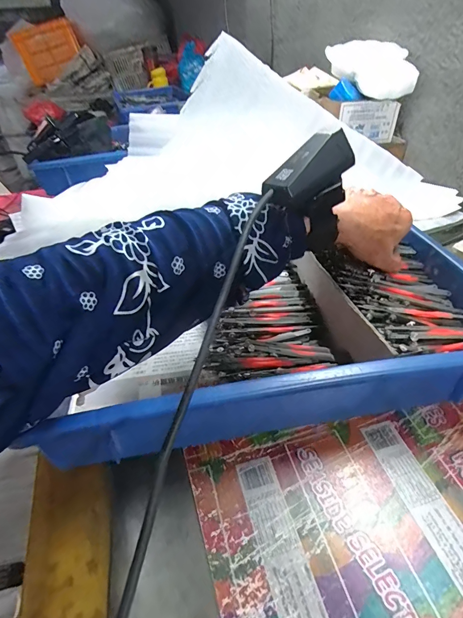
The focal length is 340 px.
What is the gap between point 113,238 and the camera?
0.728ft

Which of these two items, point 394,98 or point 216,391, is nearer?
point 216,391

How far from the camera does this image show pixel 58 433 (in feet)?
0.75

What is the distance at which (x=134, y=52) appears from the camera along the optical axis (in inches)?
74.92

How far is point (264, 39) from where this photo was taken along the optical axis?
1.03 m

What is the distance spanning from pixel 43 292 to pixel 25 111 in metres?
1.49

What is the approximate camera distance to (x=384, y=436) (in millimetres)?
293

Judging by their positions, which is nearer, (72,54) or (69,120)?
(69,120)

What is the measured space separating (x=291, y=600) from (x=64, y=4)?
2.20 meters

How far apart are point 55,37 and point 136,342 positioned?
187.8cm

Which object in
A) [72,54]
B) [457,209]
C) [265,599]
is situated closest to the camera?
[265,599]

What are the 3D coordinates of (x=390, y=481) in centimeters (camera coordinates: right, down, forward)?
(12.3, 13.4, 26.5)

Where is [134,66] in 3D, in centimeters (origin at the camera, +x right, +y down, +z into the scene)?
(-55.0, -138.0, 194.8)

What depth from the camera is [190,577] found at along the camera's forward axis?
0.741 feet

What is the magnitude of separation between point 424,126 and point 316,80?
25.7 centimetres

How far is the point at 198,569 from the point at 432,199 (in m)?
0.56

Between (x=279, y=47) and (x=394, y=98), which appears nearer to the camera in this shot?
(x=394, y=98)

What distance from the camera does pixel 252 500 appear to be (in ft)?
0.85

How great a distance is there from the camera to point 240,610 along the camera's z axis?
211mm

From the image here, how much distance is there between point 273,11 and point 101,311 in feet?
3.64

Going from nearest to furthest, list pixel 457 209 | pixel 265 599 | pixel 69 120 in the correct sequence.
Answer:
pixel 265 599, pixel 457 209, pixel 69 120

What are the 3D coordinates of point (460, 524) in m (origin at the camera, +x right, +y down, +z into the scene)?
(0.161, 0.152, 0.241)

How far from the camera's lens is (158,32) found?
2.00 meters
